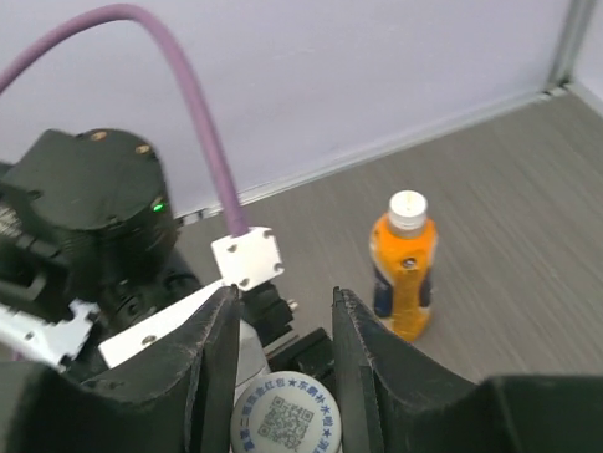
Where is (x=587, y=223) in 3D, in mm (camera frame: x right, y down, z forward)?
(370, -4, 628)

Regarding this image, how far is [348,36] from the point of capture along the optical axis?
67.3cm

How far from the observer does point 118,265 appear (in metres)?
0.218

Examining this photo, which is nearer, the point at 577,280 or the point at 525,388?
the point at 525,388

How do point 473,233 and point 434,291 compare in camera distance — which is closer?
point 434,291

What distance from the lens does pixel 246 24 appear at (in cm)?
61.7

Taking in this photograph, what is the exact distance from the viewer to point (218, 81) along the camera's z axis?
0.662 metres

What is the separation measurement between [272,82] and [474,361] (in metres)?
0.449

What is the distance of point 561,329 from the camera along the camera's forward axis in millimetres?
547

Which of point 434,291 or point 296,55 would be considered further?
point 296,55

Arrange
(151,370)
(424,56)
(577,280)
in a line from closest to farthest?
(151,370)
(577,280)
(424,56)

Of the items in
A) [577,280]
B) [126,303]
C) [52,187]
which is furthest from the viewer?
[577,280]

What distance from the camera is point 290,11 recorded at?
62.3 centimetres

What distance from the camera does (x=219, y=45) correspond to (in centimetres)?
62.7

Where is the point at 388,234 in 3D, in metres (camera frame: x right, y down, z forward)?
(0.077, 0.007, 0.432)

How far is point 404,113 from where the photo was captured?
808 mm

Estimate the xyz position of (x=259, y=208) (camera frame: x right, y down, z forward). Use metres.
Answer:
(-0.064, -0.027, 0.733)

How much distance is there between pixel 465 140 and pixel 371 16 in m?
0.237

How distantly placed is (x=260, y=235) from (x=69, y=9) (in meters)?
0.501

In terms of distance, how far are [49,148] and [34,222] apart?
0.033 metres

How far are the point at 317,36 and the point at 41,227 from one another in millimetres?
536

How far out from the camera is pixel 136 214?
7.87 inches

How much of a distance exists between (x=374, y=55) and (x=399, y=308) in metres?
0.390
